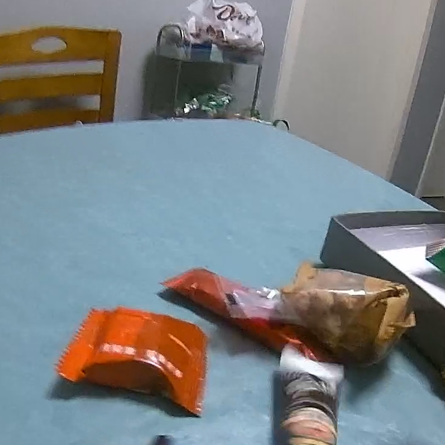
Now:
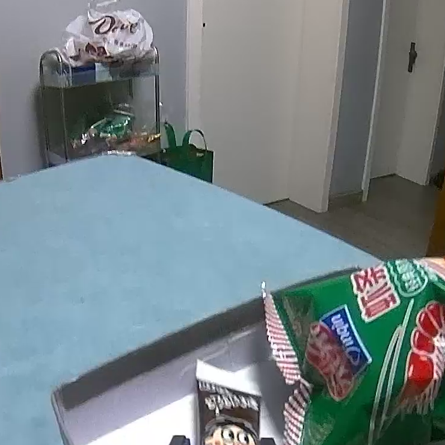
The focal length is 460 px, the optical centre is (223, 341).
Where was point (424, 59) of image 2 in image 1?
out of view
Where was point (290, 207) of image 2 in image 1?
hidden
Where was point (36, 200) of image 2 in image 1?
[214, 139]
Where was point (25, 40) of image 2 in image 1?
[149, 10]
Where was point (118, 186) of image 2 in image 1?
[276, 144]
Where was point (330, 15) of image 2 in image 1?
[411, 40]
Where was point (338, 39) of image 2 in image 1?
[415, 63]
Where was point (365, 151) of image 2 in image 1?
[421, 169]
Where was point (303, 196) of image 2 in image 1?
hidden
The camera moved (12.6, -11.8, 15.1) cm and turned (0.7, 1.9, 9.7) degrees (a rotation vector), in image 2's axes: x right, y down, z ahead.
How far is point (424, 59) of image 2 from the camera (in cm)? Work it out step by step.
Same point in image 1: out of view, so can't triangulate
Depth by eye ≈ 249.8 cm
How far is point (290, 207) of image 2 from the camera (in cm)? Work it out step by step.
Same point in image 1: hidden, so can't triangulate
Depth by eye ≈ 236.8 cm
